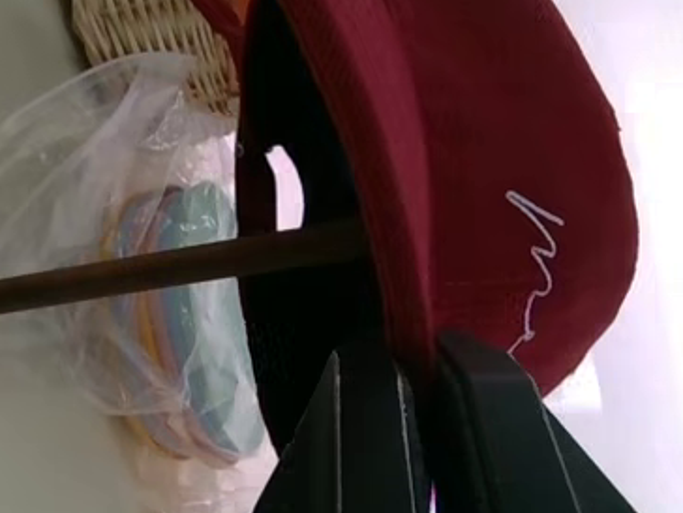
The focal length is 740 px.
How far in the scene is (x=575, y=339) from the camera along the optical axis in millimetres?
166

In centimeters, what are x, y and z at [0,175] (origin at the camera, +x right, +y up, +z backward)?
(-14.2, 3.4, -30.0)

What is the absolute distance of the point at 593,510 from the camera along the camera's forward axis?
65mm

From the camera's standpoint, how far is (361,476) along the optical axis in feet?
0.21

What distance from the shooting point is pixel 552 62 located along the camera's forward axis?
16.1 centimetres

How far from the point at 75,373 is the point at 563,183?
255 mm

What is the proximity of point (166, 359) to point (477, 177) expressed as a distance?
0.711 feet

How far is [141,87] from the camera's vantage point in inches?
13.71

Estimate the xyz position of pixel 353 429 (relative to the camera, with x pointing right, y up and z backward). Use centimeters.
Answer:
(0.1, -1.7, -7.1)

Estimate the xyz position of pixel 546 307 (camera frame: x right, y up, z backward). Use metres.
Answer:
(0.042, -0.011, -0.157)

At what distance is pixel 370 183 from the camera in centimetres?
9.2

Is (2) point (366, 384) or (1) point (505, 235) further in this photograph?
(1) point (505, 235)

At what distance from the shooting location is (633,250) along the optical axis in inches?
6.58

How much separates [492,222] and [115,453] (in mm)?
299

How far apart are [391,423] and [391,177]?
1.29 inches

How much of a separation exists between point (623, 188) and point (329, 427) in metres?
0.12

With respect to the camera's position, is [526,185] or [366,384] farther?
[526,185]

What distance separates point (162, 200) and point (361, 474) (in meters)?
0.29

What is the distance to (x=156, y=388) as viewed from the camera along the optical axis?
1.094 feet

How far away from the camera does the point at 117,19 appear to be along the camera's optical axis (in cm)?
40.5
